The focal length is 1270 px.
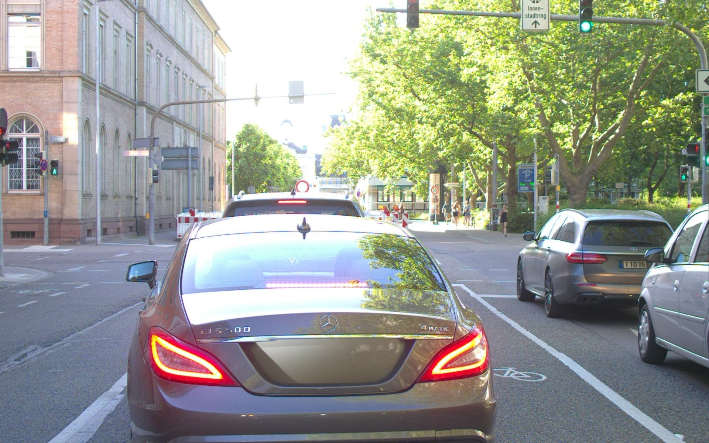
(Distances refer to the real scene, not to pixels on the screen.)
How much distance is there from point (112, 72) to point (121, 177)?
4.15 m

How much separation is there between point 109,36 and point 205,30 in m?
31.6

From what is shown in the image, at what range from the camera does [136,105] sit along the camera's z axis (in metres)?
53.8

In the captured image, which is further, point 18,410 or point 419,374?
point 18,410

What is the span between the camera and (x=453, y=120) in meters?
79.0

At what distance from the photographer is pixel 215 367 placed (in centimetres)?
572

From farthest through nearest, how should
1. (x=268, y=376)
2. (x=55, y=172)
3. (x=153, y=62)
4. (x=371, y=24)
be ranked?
(x=371, y=24)
(x=153, y=62)
(x=55, y=172)
(x=268, y=376)

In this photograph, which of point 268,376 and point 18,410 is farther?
point 18,410

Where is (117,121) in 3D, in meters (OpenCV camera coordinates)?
(-9.22, -3.74, 49.78)

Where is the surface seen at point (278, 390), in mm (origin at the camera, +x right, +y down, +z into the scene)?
(-331, 779, 5720)

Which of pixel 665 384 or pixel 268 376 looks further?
pixel 665 384

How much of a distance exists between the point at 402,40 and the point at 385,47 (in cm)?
105

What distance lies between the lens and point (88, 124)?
4427cm

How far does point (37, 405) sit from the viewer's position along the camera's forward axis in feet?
31.6

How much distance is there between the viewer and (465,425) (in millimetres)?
5688

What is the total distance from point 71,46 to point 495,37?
1657 cm

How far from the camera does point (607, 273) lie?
16088 mm

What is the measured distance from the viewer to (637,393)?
10.3 m

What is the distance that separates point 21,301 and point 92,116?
25337 millimetres

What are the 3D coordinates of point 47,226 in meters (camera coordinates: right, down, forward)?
(-10.68, 0.31, 44.28)

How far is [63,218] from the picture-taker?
44.4 metres

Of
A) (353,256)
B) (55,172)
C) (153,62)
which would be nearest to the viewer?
(353,256)

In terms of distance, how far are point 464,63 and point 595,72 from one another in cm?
1970
